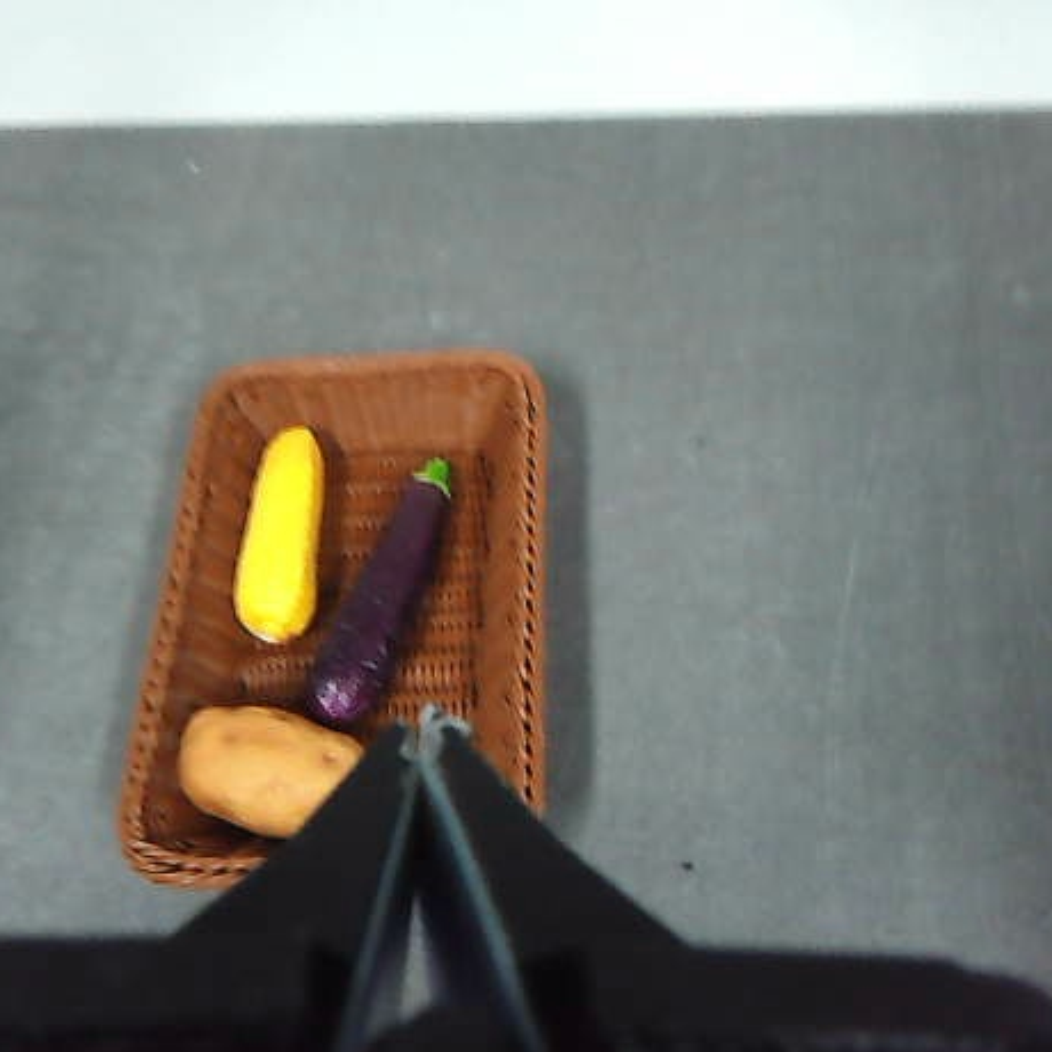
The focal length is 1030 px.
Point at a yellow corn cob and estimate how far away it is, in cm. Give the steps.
Position in the image: (284, 534)
Opposite edges: (242, 531), (322, 537)
Size in the image = √((322 - 242)² + (537 - 531)²) = 80 px
Physical size ≈ 4.2 cm
Distance from the camera = focal length × physical size / size in the image = 1030 × 4.2 / 80 = 54.1 cm
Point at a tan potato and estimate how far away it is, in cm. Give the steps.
Position in the image: (271, 767)
Opposite edges: (238, 827), (285, 712)
Size in the image = √((285 - 238)² + (827 - 712)²) = 124 px
Physical size ≈ 5.4 cm
Distance from the camera = focal length × physical size / size in the image = 1030 × 5.4 / 124 = 44.9 cm
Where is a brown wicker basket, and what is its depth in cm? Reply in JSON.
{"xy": [483, 456], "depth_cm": 59.9}
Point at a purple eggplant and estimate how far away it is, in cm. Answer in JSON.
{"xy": [383, 602], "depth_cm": 52.0}
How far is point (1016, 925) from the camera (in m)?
0.466
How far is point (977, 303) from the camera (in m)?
0.623
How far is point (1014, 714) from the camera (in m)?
0.509
